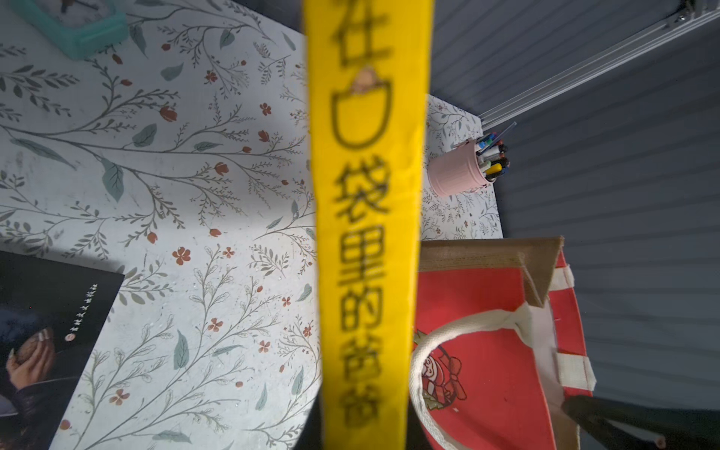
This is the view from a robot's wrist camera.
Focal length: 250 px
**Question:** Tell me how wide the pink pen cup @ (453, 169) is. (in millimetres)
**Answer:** 109 millimetres.

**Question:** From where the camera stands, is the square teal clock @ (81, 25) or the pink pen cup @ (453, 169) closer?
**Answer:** The square teal clock.

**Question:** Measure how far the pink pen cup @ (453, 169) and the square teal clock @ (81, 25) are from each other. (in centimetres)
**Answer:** 55.0 centimetres.

